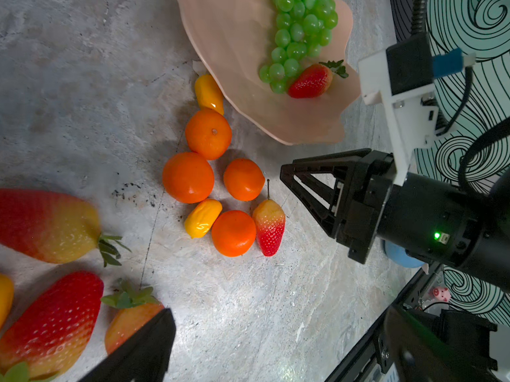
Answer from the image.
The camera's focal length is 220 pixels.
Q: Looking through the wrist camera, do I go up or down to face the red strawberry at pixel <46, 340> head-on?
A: down
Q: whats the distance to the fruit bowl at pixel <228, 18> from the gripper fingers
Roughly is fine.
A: ~11 in
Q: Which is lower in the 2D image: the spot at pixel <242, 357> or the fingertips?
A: the spot at pixel <242, 357>
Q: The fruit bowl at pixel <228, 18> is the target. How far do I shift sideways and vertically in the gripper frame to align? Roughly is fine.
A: left 2 in, up 5 in
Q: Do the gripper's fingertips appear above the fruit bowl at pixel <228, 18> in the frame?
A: no
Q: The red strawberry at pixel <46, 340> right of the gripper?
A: no
